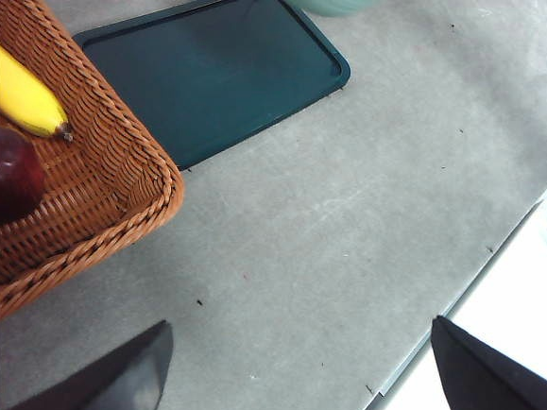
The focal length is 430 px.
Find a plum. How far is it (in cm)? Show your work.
Position in the image: (13, 175)
Edges: (20, 134), (20, 218)
Span in pixels = 218 − 134 = 84 px
Actual span ≈ 5.7 cm
Distance from the camera = focal length × actual span ÷ span in pixels = 430 × 5.7 ÷ 84 = 29.2 cm
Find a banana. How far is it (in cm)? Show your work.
Position in the image: (27, 93)
Edges: (9, 118), (41, 81)
Span in pixels = √((41 − 9)² + (118 − 81)²) = 49 px
Actual span ≈ 3.5 cm
Distance from the camera = focal length × actual span ÷ span in pixels = 430 × 3.5 ÷ 49 = 30.7 cm
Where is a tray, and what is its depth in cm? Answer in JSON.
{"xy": [213, 76], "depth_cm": 43.8}
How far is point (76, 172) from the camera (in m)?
0.341
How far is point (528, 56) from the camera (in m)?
0.678
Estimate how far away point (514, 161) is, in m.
0.556
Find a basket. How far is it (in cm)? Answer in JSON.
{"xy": [89, 207], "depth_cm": 33.5}
